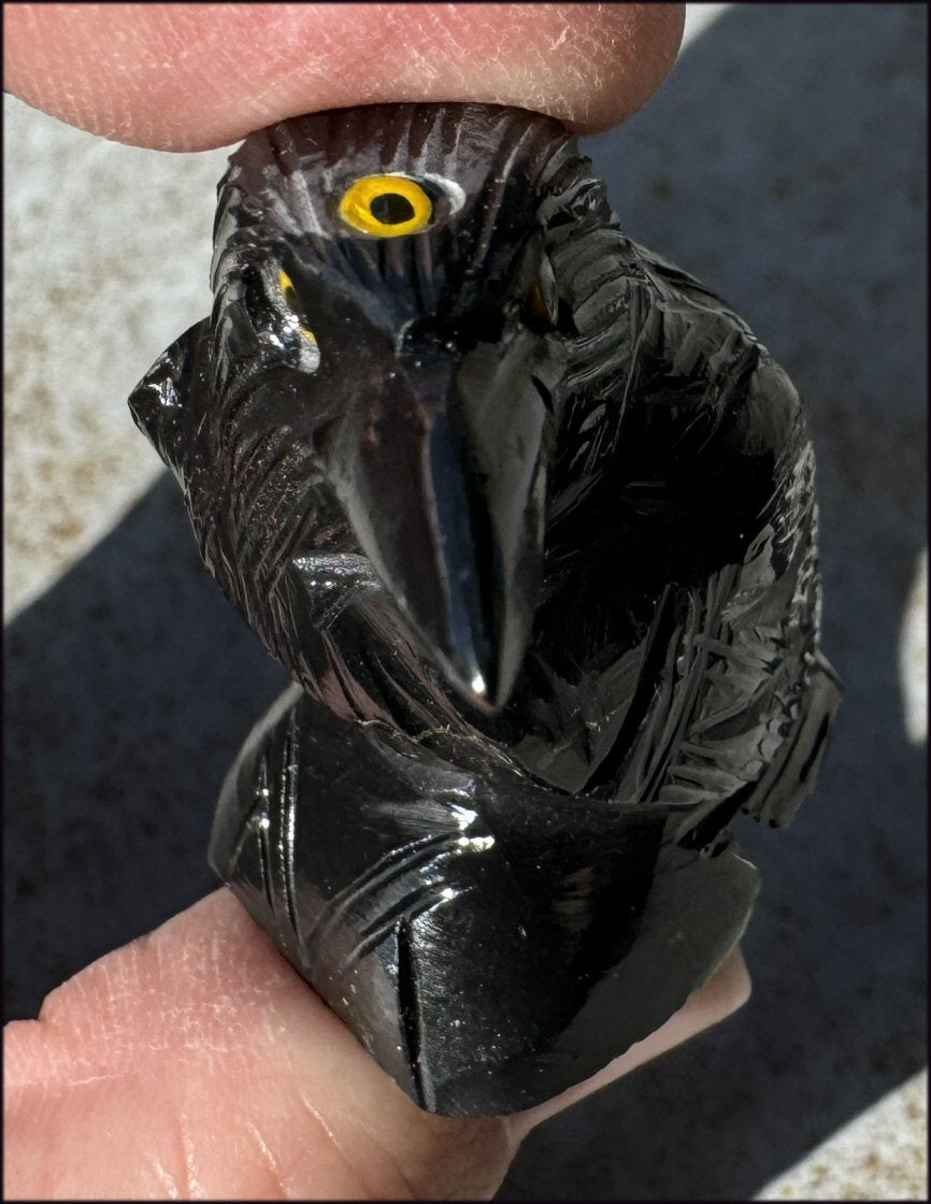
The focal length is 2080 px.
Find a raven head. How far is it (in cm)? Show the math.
Pixel: (416, 346)
Opposite edges: (368, 110), (492, 707)
Span in the image = √((492 − 368)² + (707 − 110)²) = 610 px
Actual span ≈ 2.4 cm
Distance from the camera = focal length × actual span / span in the image = 2080 × 2.4 / 610 = 8.2 cm
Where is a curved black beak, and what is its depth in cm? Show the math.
Pixel: (453, 505)
Opposite edges: (434, 340), (482, 708)
Span in the image = √((482 − 434)² + (708 − 340)²) = 371 px
Actual span ≈ 1.5 cm
Distance from the camera = focal length × actual span / span in the image = 2080 × 1.5 / 371 = 8.4 cm
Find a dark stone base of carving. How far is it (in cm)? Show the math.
Pixel: (467, 905)
Opposite edges: (220, 810), (688, 992)
Span in the image = √((688 − 220)² + (992 − 810)²) = 502 px
Actual span ≈ 2.5 cm
Distance from the camera = focal length × actual span / span in the image = 2080 × 2.5 / 502 = 10.4 cm
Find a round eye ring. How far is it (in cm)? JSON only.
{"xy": [386, 206], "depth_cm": 8.3}
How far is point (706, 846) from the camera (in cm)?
11.0
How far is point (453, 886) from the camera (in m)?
0.104
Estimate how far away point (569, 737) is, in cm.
9.6
